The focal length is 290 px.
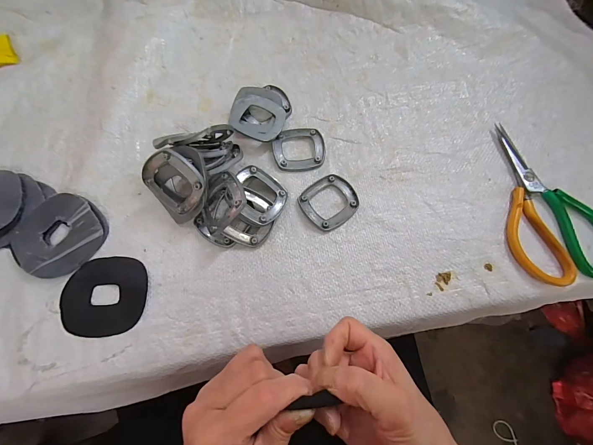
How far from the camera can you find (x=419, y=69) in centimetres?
40.4

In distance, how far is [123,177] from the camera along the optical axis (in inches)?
13.33

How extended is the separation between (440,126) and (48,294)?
0.48 meters

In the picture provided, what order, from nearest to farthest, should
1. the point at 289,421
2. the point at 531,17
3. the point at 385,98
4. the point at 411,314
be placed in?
the point at 289,421 → the point at 411,314 → the point at 385,98 → the point at 531,17

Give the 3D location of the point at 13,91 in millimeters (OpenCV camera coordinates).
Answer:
(-364, -169, 379)

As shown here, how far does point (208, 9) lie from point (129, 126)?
0.732 ft

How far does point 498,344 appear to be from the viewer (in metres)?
0.91

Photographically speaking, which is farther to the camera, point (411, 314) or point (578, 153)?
point (578, 153)

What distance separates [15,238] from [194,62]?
29.5cm

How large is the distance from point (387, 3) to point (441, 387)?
1.03 meters

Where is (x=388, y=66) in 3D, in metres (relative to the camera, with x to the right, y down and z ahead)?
(0.126, -0.214, 0.404)

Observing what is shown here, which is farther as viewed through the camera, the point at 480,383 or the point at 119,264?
the point at 480,383

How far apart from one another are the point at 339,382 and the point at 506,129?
370 mm

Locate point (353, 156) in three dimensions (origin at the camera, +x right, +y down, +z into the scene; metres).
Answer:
(0.068, -0.079, 0.354)

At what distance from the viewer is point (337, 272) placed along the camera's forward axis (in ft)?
1.01

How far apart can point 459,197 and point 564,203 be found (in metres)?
0.11

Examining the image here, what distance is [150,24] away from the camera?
15.72 inches

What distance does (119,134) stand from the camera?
0.35 m

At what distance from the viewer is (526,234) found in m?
0.33

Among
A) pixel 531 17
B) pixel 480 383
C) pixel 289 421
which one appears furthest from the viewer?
pixel 480 383

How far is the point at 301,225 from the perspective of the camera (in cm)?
32.4

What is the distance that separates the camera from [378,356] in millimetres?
210

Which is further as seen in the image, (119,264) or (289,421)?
(119,264)
